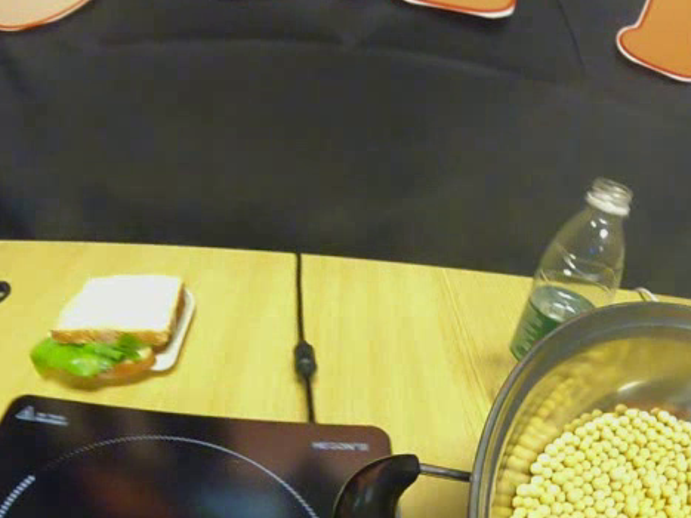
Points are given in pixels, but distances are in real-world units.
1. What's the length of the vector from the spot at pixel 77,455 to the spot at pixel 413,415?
243 millimeters
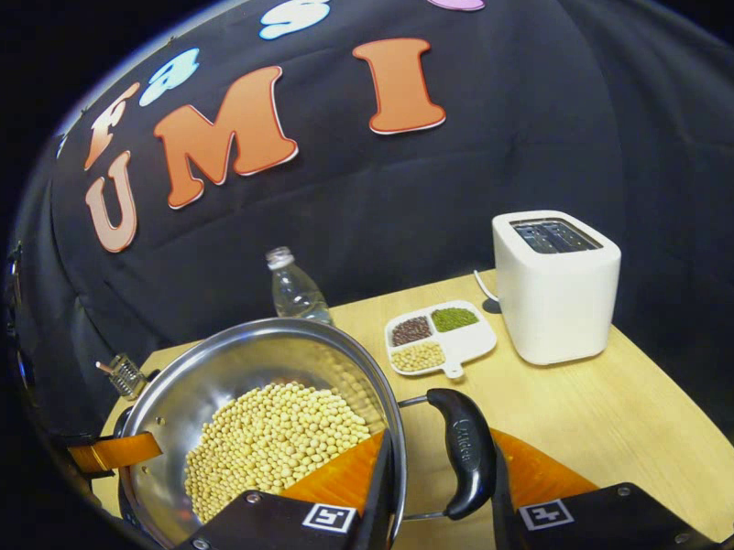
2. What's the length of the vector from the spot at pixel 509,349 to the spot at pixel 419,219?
371 millimeters
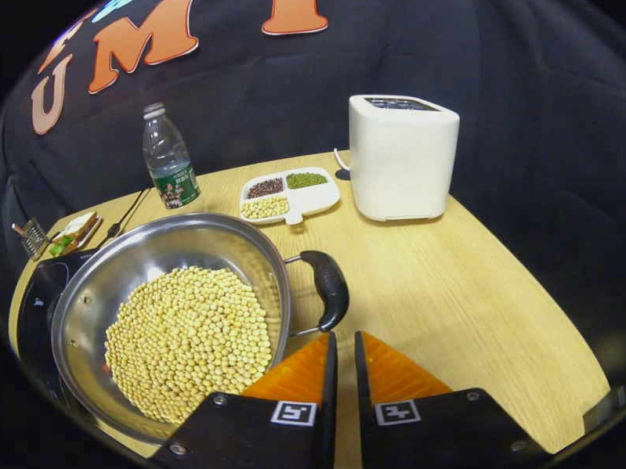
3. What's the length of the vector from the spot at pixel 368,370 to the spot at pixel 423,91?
695 millimeters
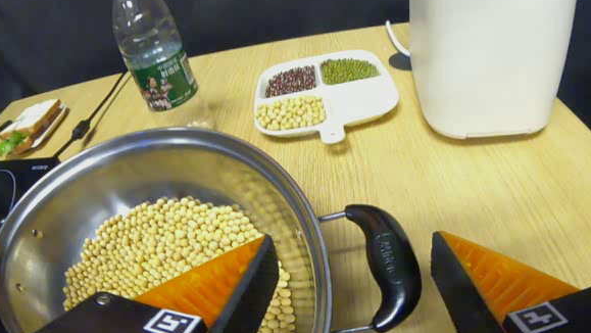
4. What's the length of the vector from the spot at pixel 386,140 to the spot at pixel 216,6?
433 millimeters
